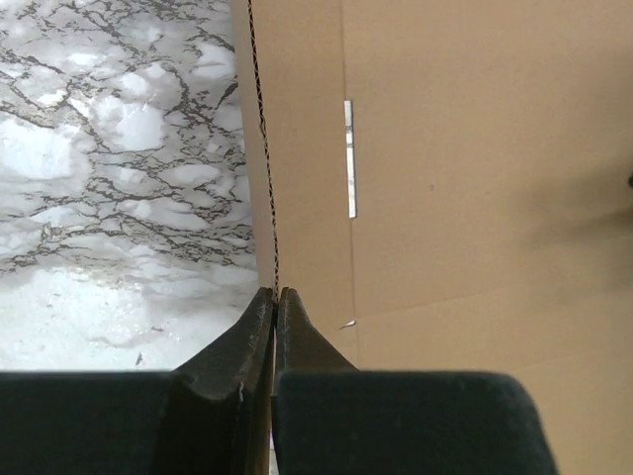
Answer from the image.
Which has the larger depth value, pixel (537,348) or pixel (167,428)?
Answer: Pixel (537,348).
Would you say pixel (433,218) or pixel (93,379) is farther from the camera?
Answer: Pixel (433,218).
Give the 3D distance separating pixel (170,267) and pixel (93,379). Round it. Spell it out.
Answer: Seven inches.
